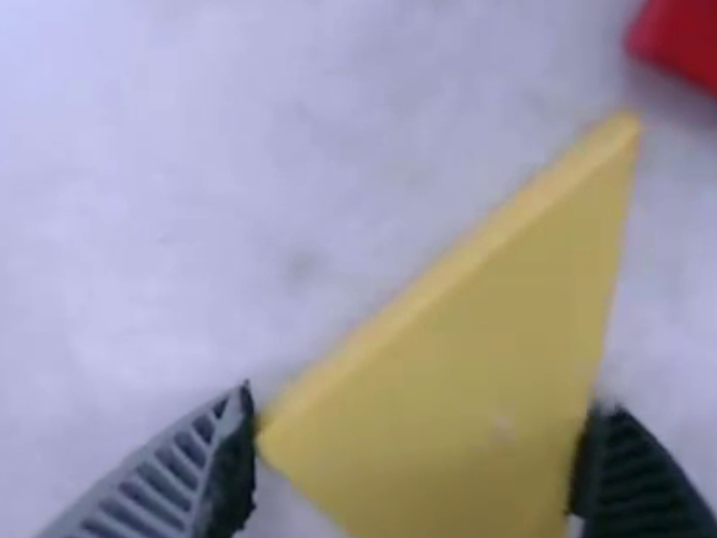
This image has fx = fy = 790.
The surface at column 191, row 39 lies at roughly 10 cm from the camera.
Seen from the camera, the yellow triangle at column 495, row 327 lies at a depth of 11 cm.
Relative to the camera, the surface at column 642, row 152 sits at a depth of 10 cm.
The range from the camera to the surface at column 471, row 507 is 12 cm.
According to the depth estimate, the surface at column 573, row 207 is 10 cm from the camera.
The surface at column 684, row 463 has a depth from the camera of 12 cm.
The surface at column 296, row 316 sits 11 cm from the camera.
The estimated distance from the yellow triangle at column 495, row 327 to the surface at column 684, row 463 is 4 cm.
